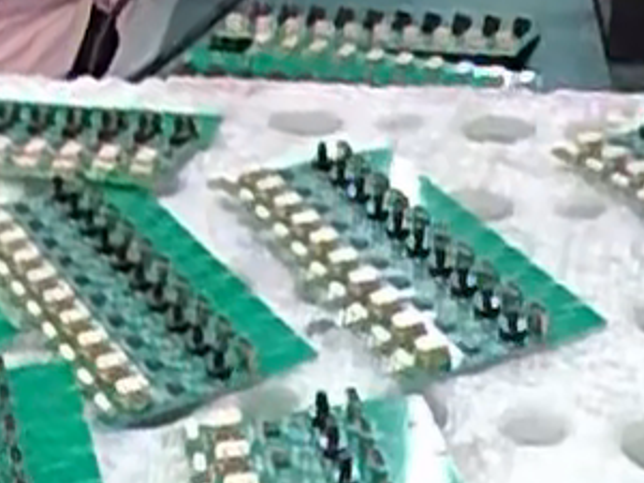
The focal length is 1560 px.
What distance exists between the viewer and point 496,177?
1.732 feet

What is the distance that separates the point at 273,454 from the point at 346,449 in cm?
1.8

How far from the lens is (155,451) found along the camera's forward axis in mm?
388

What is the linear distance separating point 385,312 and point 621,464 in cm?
8.7

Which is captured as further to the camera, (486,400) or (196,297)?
(196,297)

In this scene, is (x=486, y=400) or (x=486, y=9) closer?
(x=486, y=400)

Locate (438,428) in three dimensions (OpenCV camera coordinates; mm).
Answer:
(30, 47, 393)

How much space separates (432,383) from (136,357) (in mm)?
82

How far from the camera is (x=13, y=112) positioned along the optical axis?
579 millimetres

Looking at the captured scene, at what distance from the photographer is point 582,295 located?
449 millimetres

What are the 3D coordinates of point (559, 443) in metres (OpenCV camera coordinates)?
(0.059, 0.050, 0.385)

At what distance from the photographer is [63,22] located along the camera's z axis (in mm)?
1022

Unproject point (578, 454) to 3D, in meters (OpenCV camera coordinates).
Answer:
(0.063, 0.052, 0.381)

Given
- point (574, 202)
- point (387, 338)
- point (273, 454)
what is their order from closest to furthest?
1. point (273, 454)
2. point (387, 338)
3. point (574, 202)

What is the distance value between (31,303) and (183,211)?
0.08 metres

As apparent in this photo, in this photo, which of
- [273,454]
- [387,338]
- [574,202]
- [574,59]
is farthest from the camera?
[574,59]

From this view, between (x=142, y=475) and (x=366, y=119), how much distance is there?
0.22 m

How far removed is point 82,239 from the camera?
0.49 meters

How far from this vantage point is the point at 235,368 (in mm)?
419

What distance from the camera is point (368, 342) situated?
0.43m

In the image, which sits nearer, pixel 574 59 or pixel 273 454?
pixel 273 454

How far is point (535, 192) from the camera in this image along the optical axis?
1.673 feet

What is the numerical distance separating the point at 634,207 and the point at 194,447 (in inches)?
6.92
